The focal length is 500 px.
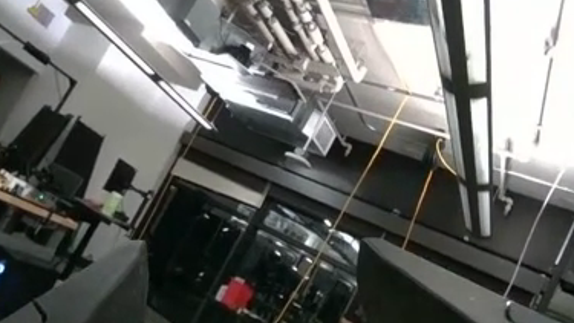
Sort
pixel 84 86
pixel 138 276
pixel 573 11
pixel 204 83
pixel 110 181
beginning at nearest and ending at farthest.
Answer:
pixel 138 276 < pixel 573 11 < pixel 110 181 < pixel 84 86 < pixel 204 83

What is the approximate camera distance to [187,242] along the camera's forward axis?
5579 mm

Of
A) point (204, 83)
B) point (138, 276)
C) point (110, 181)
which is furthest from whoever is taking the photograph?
point (204, 83)

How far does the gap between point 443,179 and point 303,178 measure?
1418 millimetres

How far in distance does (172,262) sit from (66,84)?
7.450 ft

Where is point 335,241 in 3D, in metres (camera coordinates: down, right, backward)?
(0.818, 0.483, -5.182)

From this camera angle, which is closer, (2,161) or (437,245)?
(2,161)

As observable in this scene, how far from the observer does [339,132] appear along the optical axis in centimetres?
572.6

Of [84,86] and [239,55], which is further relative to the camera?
[84,86]

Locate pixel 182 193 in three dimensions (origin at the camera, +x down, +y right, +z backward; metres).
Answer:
(0.388, -1.264, -5.879)

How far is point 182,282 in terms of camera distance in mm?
5401

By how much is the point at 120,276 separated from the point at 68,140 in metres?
4.503

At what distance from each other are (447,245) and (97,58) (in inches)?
157.23

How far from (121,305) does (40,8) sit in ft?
18.387

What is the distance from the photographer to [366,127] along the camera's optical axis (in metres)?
5.372

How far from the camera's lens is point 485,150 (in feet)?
9.437

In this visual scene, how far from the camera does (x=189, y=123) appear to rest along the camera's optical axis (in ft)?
19.442

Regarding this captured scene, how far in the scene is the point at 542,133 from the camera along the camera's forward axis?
3950mm

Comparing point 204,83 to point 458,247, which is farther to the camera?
point 204,83

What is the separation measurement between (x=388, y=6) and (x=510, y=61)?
4.487ft

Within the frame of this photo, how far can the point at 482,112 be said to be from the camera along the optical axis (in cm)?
248.1

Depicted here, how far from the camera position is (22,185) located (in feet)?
10.994

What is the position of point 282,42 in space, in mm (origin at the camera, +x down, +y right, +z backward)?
(-969, -51, -4102)
